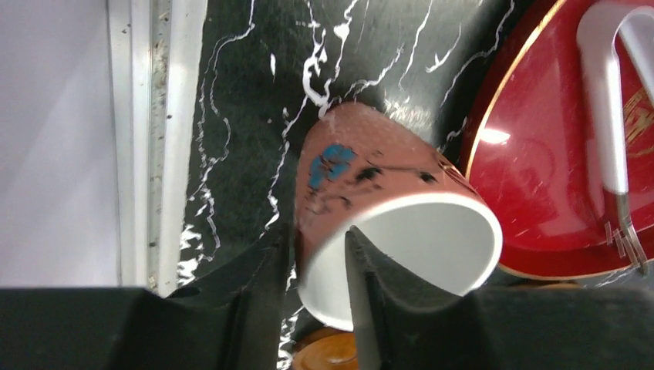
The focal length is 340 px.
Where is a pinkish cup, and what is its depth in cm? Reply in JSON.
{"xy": [385, 177], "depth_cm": 11.5}
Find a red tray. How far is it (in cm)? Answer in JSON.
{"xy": [540, 170], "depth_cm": 24.6}
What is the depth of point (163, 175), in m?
0.216
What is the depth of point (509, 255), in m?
0.287
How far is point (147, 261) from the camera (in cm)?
27.5
